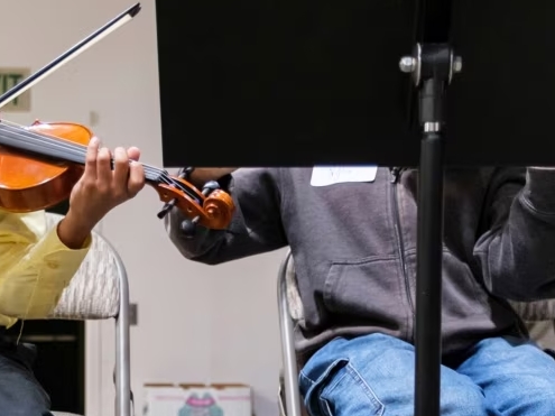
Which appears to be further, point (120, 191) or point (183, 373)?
point (183, 373)

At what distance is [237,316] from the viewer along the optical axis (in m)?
3.88

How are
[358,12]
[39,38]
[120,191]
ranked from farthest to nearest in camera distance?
[39,38]
[120,191]
[358,12]

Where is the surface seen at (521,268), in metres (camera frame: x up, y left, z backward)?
(-0.08, -0.33, -1.50)

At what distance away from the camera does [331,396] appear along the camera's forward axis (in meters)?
1.48

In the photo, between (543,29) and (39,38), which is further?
(39,38)

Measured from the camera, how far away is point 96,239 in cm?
187

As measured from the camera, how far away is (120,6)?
12.7 feet

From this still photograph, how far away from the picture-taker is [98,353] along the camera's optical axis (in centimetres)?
381

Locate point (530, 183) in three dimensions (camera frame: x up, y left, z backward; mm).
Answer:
(30, -317, -1408)

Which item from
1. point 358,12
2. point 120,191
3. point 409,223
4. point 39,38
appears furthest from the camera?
point 39,38

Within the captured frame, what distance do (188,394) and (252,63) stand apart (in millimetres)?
2674

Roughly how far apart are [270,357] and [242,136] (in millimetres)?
2840

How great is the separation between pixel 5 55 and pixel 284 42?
2.86m

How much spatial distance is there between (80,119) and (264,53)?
2.79 metres

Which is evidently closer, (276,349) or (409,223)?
(409,223)

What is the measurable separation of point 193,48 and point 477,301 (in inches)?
27.7

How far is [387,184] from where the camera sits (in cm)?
164

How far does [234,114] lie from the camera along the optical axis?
1.09m

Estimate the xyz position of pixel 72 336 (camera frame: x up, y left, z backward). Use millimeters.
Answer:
(-523, 831, -4385)

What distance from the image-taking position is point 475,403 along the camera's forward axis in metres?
1.34

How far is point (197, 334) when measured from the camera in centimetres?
388

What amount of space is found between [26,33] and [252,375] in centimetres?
144
